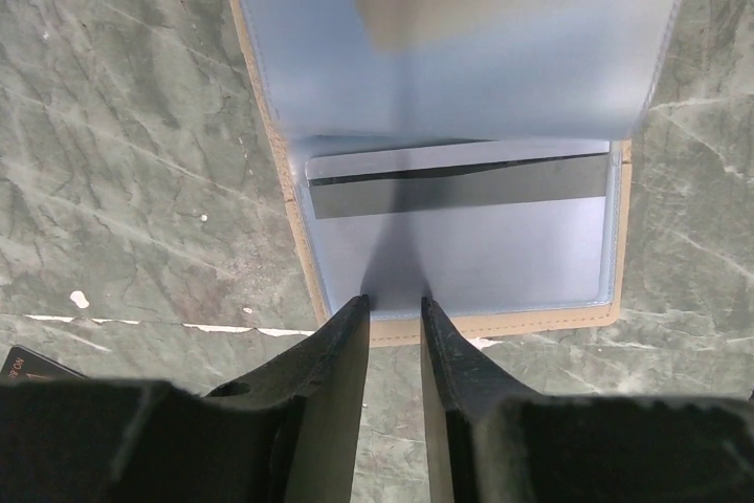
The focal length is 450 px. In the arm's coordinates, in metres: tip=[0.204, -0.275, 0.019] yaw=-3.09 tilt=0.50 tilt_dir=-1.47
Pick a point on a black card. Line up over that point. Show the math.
Black card: at (27, 366)
Where the gripper would land: (395, 303)
Offset right in the picture ≈ -0.144 m
Offset up in the picture ≈ -0.035 m
Picture right, in the arm's axes = (cos(yaw), sin(yaw)) = (cos(-3.09), sin(-3.09)) = (-0.999, -0.052)
Picture up, in the arm's axes = (-sin(yaw), cos(yaw)) = (0.052, -0.999)
Move = offset right × picture right + offset up × picture up = -0.144 × (-0.999, -0.052) + (-0.035) × (0.052, -0.999) = (0.142, 0.042) m
Goal = tip + move = (0.204, -0.275) + (0.142, 0.042) = (0.346, -0.233) m
Distance to move = √(0.142² + 0.042²) = 0.148 m
Lined up before the move (within 0.02 m)? 0.148 ≥ 0.02, so no
